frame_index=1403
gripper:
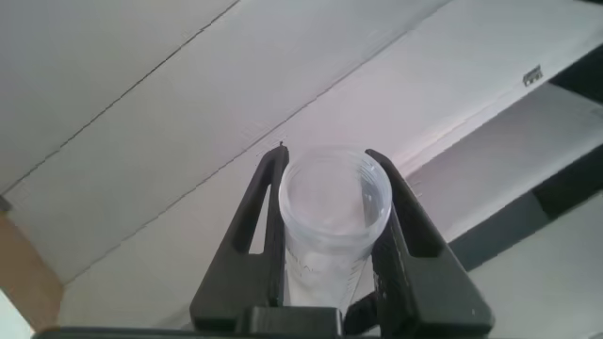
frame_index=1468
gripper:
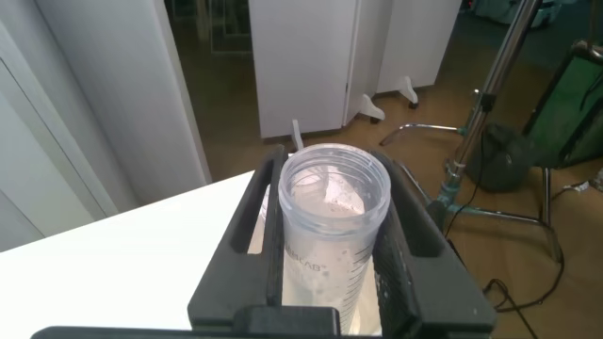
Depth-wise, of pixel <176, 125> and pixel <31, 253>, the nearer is pixel <31, 253>.
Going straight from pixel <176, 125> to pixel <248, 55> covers 156.9 cm.
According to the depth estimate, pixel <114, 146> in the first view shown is 104.2 cm from the camera.
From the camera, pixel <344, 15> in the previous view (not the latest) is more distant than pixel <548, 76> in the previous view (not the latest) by 30.2 cm.
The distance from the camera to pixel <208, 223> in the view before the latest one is 93.9 cm.
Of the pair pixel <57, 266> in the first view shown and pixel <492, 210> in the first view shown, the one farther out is pixel <57, 266> in the first view shown.
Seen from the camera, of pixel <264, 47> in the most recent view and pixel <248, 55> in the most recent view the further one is pixel <248, 55> in the most recent view.
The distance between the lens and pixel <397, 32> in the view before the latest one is 98.2 cm.
